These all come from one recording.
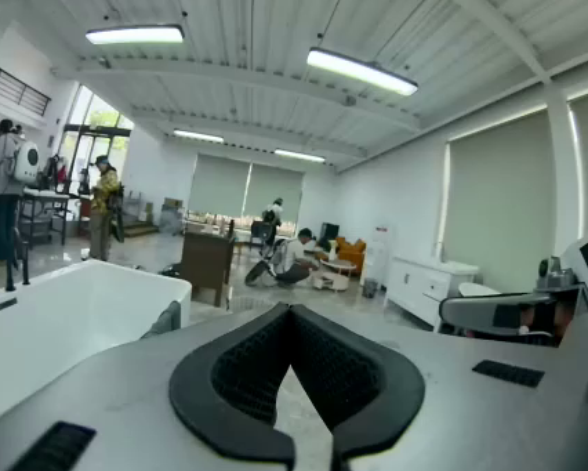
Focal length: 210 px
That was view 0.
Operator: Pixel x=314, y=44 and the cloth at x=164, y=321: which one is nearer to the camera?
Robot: cloth at x=164, y=321
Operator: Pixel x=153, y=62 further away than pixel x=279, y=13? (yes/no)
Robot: Yes
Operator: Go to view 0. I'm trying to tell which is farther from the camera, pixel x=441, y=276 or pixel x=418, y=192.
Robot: pixel x=418, y=192
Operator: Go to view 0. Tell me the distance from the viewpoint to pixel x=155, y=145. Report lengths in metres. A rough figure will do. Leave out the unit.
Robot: 4.5
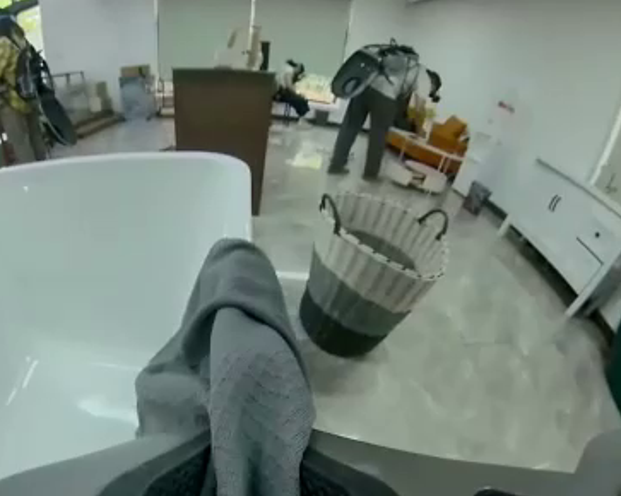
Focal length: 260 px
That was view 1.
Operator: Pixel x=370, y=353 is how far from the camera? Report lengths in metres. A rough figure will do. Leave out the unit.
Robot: 0.9
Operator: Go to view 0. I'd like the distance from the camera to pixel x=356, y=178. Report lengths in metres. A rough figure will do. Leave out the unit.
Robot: 5.1
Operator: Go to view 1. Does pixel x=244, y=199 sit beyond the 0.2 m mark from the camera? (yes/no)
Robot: Yes
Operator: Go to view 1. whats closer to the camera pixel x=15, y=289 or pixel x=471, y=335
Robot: pixel x=15, y=289
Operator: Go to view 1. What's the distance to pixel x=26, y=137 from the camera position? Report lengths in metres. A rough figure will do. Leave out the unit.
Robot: 1.2
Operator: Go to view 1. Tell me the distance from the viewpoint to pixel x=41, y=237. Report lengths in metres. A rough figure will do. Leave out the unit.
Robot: 0.4
